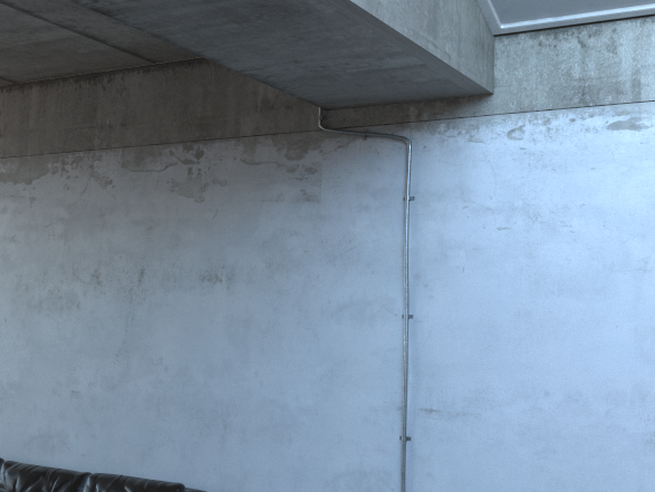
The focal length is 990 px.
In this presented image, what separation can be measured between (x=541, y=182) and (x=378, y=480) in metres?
1.96

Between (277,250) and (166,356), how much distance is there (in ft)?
3.63

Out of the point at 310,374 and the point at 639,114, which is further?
the point at 310,374

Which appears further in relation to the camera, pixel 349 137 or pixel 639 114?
pixel 349 137

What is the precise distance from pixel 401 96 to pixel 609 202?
133 centimetres

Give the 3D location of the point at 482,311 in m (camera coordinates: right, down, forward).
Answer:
(0.87, 0.37, 5.69)

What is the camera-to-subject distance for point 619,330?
5.33 metres

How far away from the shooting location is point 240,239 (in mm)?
6506

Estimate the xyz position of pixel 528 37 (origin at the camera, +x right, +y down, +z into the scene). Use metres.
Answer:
(1.15, -1.19, 5.69)

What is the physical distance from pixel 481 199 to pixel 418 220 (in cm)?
40

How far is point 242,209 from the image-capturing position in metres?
6.52

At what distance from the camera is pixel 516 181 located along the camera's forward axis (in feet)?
18.6

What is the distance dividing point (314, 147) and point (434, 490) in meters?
2.19

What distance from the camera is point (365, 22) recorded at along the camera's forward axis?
4465 mm

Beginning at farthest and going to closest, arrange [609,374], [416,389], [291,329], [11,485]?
[11,485]
[291,329]
[416,389]
[609,374]

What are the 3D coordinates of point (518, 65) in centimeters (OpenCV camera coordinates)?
(109, -104, 571)

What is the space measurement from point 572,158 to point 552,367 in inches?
44.9

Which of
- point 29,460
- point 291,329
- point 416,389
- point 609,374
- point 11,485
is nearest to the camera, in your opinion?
point 609,374

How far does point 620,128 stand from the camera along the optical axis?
5409 millimetres

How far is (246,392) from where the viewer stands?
6384mm

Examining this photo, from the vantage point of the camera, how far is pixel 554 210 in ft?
18.2

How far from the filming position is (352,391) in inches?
237

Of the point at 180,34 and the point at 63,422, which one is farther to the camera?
the point at 63,422
